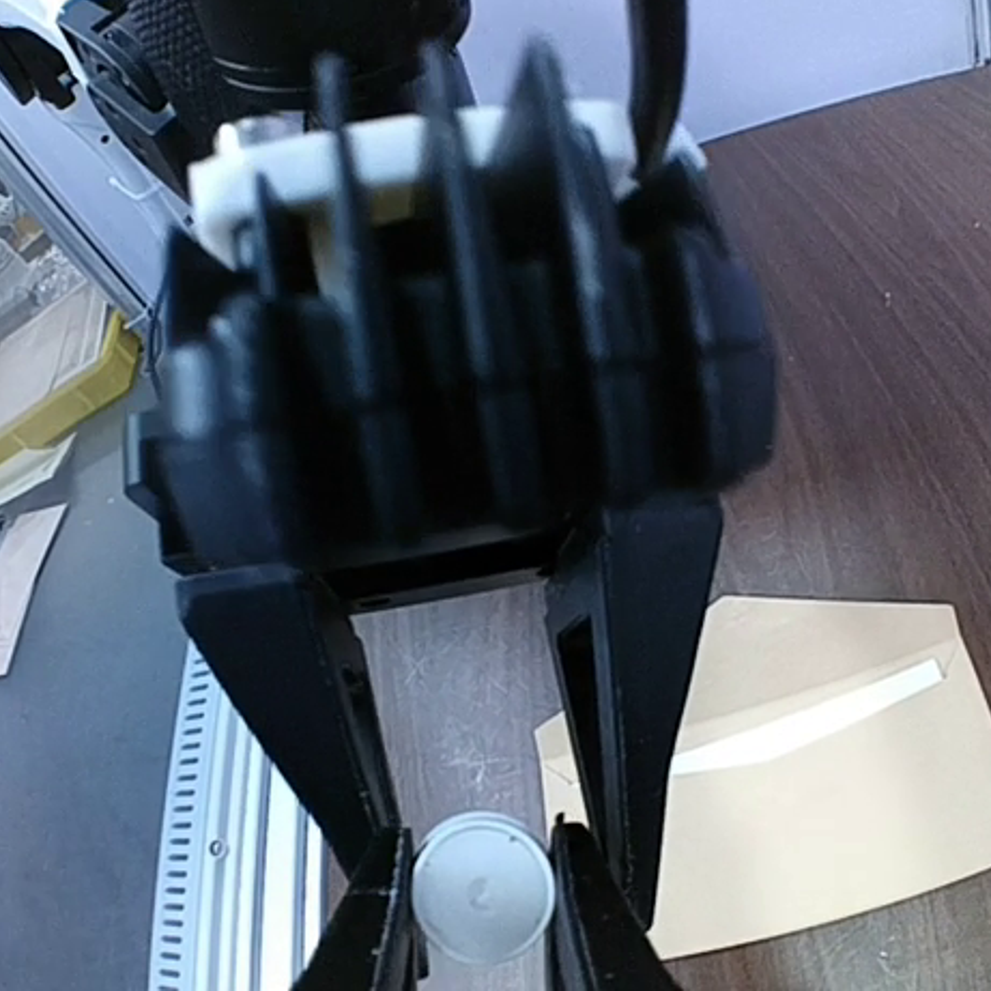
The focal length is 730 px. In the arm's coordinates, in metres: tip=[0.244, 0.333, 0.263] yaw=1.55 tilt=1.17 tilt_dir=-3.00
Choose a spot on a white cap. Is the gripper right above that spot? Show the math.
White cap: pixel (482, 873)
Spot straight below the gripper: (478, 861)
Offset right in the image ≈ 0.003 m
Offset up in the image ≈ -0.003 m
Image right, in the arm's axes = (cos(yaw), sin(yaw)) = (cos(1.55), sin(1.55)) = (0.021, 1.000)
Image up, in the arm's axes = (-sin(yaw), cos(yaw)) = (-1.000, 0.021)
Move = offset right · image right + offset up · image up = 0.003 · (0.021, 1.000) + (-0.003) · (-1.000, 0.021) = (0.003, 0.003) m
Target = tip + move = (0.244, 0.333) + (0.003, 0.003) = (0.247, 0.336) m
Distance to move = √(0.003² + 0.003²) = 0.004 m
Lined up (within 0.02 m)? 0.004 < 0.02, so yes
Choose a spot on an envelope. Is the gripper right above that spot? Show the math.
Envelope: pixel (845, 785)
Spot straight below the gripper: (478, 861)
Offset right in the image ≈ 0.078 m
Offset up in the image ≈ 0.057 m
Image right, in the arm's axes = (cos(yaw), sin(yaw)) = (cos(1.55), sin(1.55)) = (0.021, 1.000)
Image up, in the arm's axes = (-sin(yaw), cos(yaw)) = (-1.000, 0.021)
Move = offset right · image right + offset up · image up = 0.078 · (0.021, 1.000) + 0.057 · (-1.000, 0.021) = (-0.055, 0.079) m
Target = tip + move = (0.244, 0.333) + (-0.055, 0.079) = (0.189, 0.412) m
Distance to move = √((-0.055)² + 0.079²) = 0.096 m
Lined up (within 0.02 m)? 0.096 ≥ 0.02, so no
